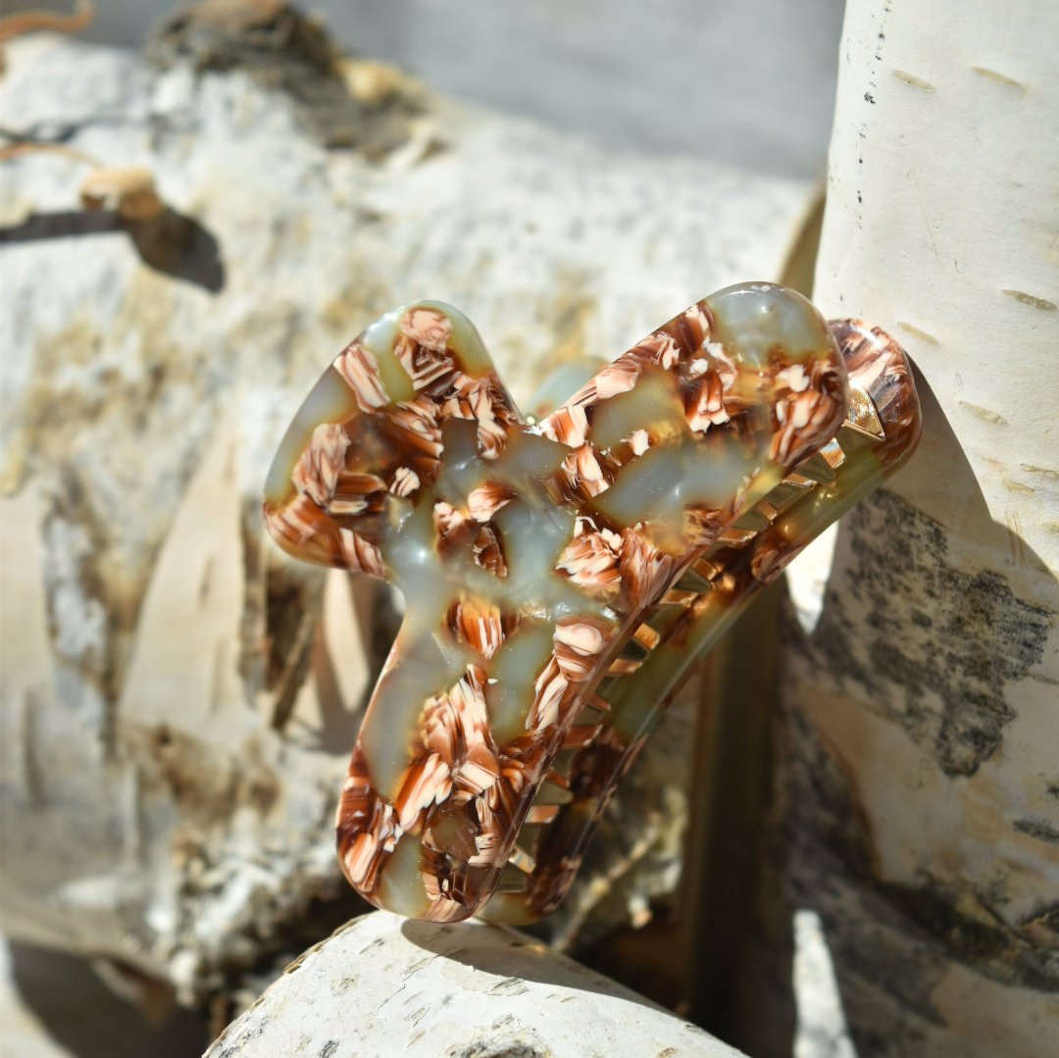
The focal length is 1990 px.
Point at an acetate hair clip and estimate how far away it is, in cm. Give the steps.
Location: (561, 564)
Endpoints: (339, 855), (794, 293)
Apparent span = sqrt((794 - 339)^2 + (855 - 293)^2) = 723 px
Physical span: about 7.8 cm
Distance = focal length * physical span / apparent span = 1990 * 7.8 / 723 = 21.5 cm
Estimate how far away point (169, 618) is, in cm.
27.8
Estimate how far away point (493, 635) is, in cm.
21.5
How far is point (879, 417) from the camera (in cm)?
21.0
